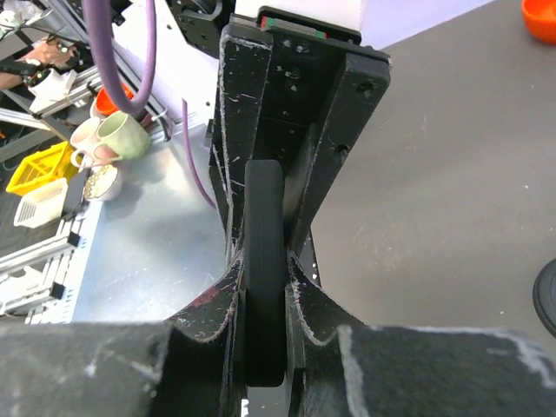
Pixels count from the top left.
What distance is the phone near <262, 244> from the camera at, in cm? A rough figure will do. The camera is 11 cm from the phone near <262, 244>.
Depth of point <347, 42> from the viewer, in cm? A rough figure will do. 15 cm, roughly.
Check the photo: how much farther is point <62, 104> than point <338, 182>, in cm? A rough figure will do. Depth difference is 65 cm.
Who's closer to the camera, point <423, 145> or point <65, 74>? Point <423, 145> is in front.
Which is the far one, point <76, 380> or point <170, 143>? That's point <170, 143>.
